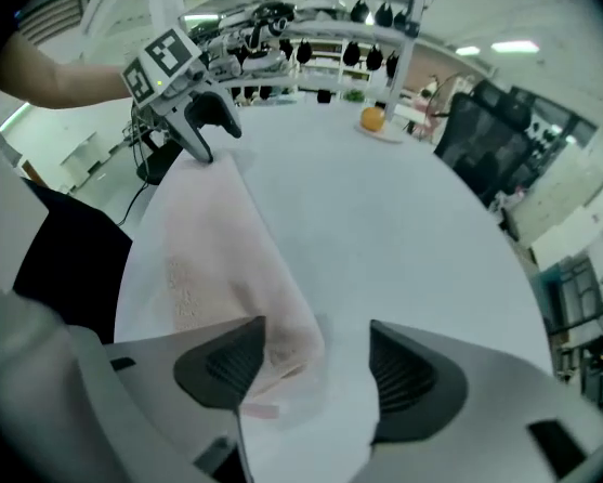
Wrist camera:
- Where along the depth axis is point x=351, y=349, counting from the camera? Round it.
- approximately 14 cm
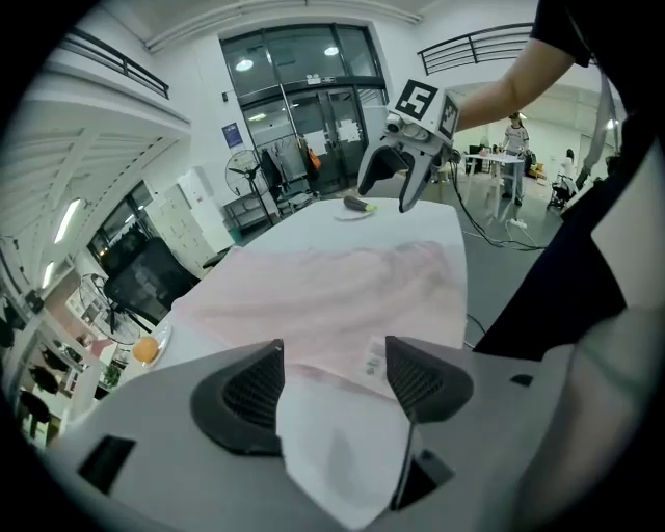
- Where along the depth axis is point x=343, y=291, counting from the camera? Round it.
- approximately 28 cm
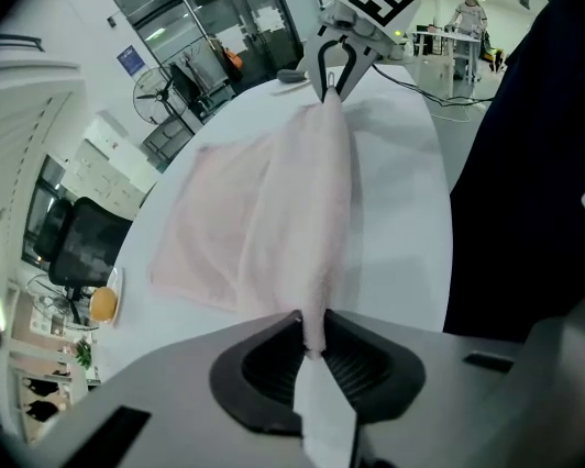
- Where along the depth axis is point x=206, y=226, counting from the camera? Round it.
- approximately 24 cm
